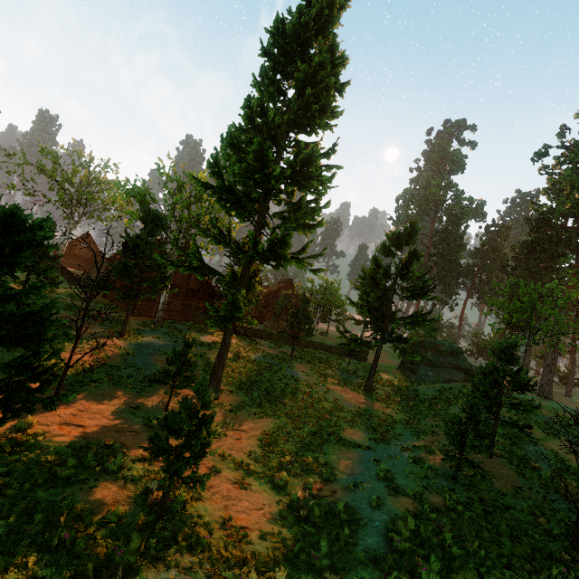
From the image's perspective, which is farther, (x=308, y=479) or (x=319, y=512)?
(x=308, y=479)

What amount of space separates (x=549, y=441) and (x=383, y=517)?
15.1 metres

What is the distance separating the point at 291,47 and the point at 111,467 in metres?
19.7

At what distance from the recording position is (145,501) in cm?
793

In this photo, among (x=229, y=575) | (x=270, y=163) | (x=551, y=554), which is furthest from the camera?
(x=270, y=163)

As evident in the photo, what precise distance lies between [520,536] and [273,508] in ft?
26.2

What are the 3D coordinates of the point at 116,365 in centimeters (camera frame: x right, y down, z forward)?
(-930, 411, 1555)

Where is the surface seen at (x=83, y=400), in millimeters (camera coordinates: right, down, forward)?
(-8587, 4624, 12078)

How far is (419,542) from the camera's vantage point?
829 cm

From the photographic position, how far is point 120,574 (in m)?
5.39

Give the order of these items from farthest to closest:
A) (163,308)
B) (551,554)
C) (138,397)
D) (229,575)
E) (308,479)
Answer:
1. (163,308)
2. (138,397)
3. (308,479)
4. (551,554)
5. (229,575)

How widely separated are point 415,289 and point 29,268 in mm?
26842

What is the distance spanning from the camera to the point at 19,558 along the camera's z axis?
5.31 meters

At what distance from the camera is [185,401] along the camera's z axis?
7520mm

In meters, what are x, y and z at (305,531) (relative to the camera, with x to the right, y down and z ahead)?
(0.47, 7.15, 8.55)

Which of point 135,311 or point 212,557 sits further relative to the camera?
point 135,311

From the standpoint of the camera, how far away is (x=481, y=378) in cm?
1527

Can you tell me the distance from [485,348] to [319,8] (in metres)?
57.4

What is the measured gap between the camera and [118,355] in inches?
648

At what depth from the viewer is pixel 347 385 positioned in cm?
2389

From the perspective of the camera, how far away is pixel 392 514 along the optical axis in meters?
9.63

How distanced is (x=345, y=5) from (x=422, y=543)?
23.6m

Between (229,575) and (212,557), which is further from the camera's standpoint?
(212,557)
